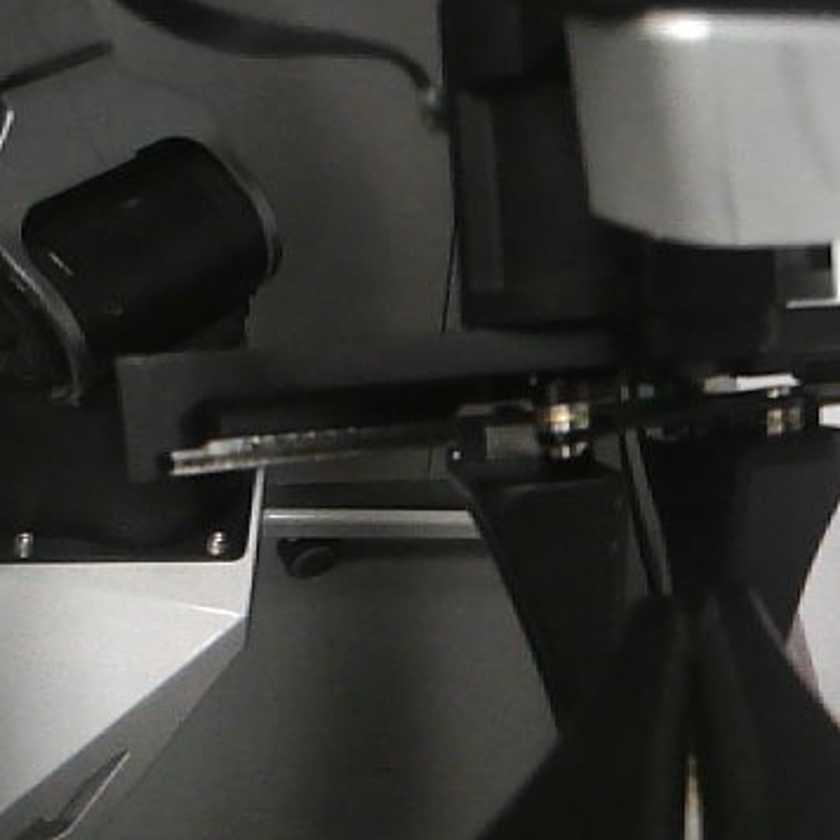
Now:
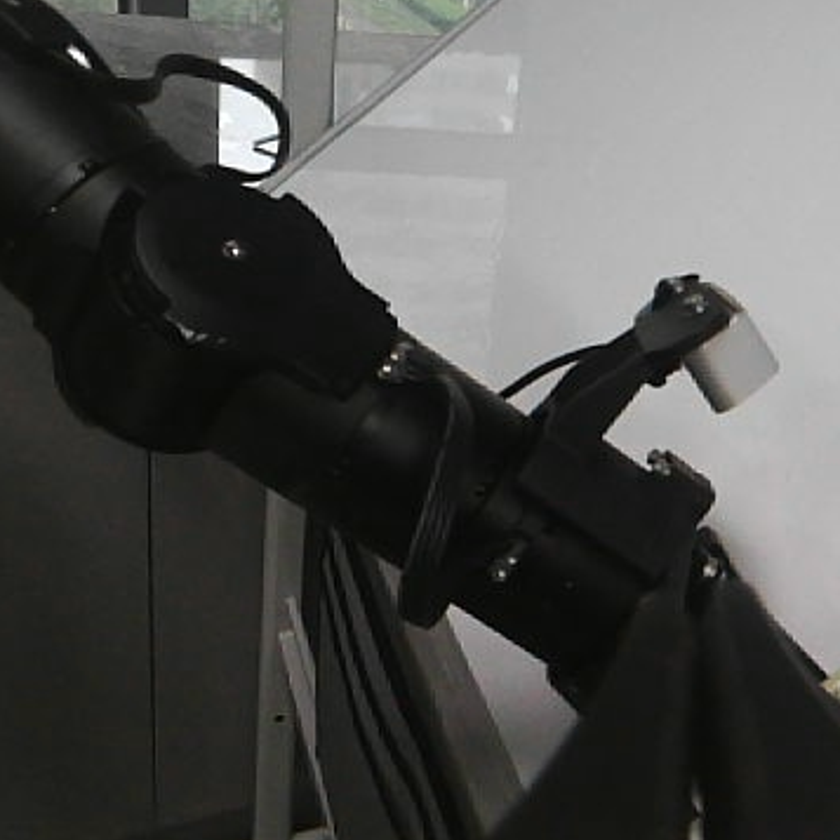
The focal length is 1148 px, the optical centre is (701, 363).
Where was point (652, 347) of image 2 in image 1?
moved
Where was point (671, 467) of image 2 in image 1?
moved
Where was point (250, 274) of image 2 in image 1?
moved
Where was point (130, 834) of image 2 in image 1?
[402, 475]
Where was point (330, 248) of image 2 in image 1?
moved
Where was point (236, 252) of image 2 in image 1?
moved
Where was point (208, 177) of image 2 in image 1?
moved
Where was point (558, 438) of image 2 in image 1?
moved
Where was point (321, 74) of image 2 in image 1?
out of view
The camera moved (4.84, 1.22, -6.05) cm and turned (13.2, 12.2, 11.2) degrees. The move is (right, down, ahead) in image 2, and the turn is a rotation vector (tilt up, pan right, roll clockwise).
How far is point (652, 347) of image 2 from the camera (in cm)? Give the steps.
Same point in image 1: it moved, so can't triangulate
Estimated depth: about 32.4 cm
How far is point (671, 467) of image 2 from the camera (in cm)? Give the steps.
Same point in image 1: it moved, so can't triangulate
Estimated depth: about 33.6 cm
